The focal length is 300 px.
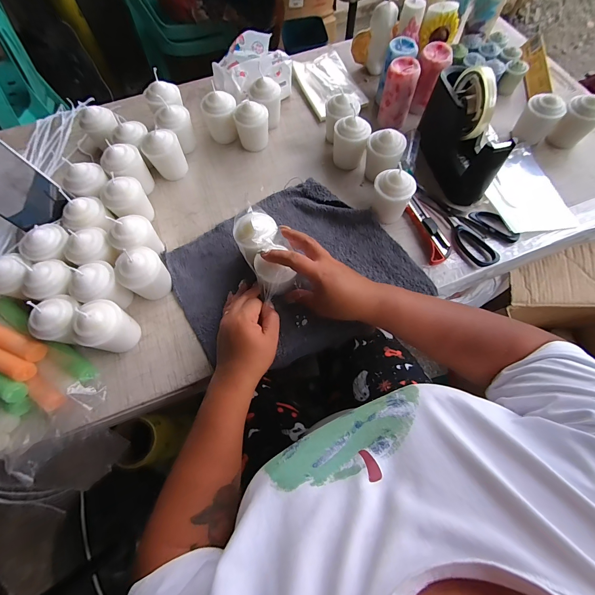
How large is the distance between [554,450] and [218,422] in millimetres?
290

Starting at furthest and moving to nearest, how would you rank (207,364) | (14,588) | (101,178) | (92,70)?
1. (92,70)
2. (14,588)
3. (101,178)
4. (207,364)

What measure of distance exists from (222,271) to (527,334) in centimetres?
39.2

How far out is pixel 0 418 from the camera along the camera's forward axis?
1.171ft

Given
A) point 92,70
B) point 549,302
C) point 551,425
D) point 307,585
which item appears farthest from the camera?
point 92,70

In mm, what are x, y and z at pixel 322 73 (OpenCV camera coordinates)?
(50, -447, 593)

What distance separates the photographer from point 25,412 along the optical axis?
1.192ft

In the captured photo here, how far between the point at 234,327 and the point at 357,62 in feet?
2.008

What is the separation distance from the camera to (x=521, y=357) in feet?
1.050

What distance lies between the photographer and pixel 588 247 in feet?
1.781

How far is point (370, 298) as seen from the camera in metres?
0.341

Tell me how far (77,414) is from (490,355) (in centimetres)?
49.1

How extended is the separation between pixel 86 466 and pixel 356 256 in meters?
0.487

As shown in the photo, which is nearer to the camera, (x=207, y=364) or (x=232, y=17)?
(x=207, y=364)

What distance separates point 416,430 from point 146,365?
1.095 feet

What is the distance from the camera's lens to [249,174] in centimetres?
51.7

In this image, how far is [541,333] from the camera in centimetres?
32.8

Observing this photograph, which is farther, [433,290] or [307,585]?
[433,290]

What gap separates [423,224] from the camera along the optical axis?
448 millimetres

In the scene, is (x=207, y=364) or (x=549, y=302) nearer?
(x=207, y=364)

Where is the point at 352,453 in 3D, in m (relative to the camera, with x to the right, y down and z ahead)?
(0.048, 0.135, 0.257)

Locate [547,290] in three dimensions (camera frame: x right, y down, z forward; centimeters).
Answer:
(44.6, -1.2, 52.9)

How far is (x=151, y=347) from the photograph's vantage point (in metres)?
0.401
